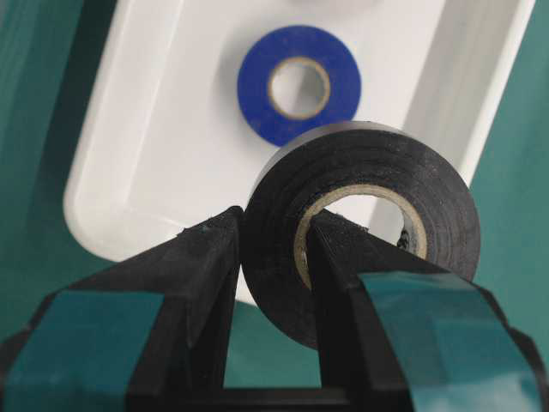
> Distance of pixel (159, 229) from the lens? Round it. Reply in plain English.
Somewhere near 36 cm.
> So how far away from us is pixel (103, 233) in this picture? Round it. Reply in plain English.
33 cm or so.
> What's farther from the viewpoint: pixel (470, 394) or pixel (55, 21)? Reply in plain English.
Pixel (55, 21).
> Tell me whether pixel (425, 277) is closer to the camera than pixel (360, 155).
yep
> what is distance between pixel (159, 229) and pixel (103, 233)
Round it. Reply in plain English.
Somewhere around 4 cm.
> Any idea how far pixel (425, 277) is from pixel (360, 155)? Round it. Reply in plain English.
5 cm
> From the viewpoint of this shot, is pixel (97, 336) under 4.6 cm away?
nope
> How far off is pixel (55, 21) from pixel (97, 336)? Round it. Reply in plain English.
It's about 32 cm.
